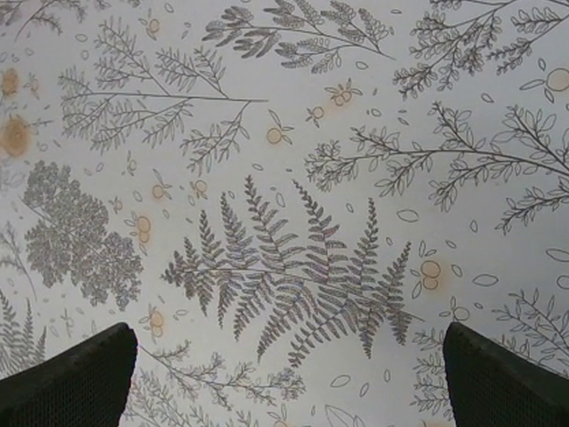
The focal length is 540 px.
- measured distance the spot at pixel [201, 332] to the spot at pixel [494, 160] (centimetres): 18.9
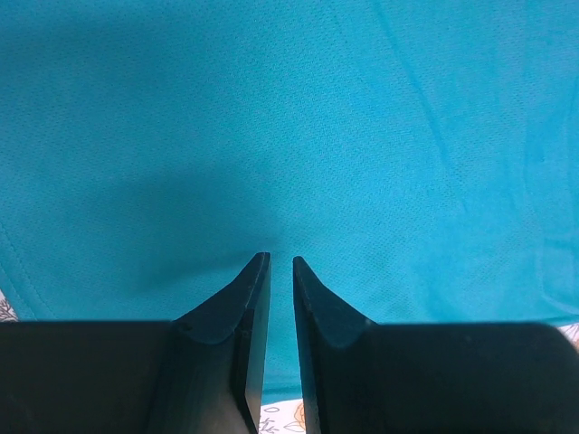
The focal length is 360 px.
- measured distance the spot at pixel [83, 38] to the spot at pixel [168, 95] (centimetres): 3.2
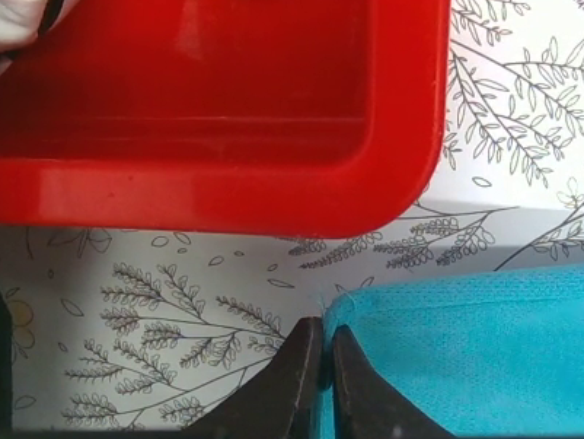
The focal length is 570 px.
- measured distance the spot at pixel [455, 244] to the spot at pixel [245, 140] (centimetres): 7.3
